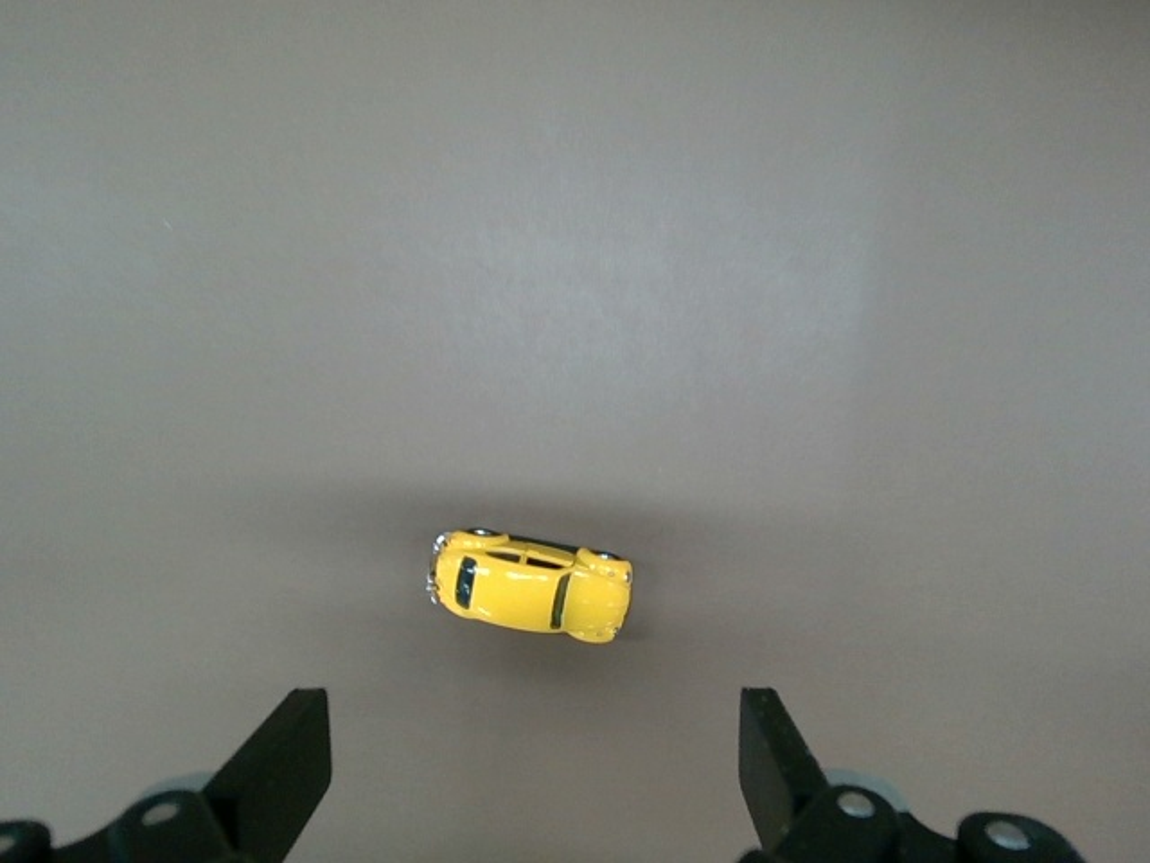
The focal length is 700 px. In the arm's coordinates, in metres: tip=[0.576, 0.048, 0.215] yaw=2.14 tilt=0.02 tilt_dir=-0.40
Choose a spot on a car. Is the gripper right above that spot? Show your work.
Car: pixel (516, 583)
Spot straight below the gripper: (568, 513)
Offset right in the picture ≈ -0.026 m
Offset up in the picture ≈ -0.029 m
Picture right, in the arm's axes = (cos(yaw), sin(yaw)) = (cos(2.14), sin(2.14)) = (-0.539, 0.842)
Picture up, in the arm's axes = (-sin(yaw), cos(yaw)) = (-0.842, -0.539)
Move = offset right × picture right + offset up × picture up = -0.026 × (-0.539, 0.842) + (-0.029) × (-0.842, -0.539) = (0.038, -0.006) m
Goal = tip + move = (0.576, 0.048) + (0.038, -0.006) = (0.614, 0.042) m
Distance to move = √(0.038² + (-0.006)²) = 0.038 m
Lined up (within 0.02 m)? 0.038 ≥ 0.02, so no
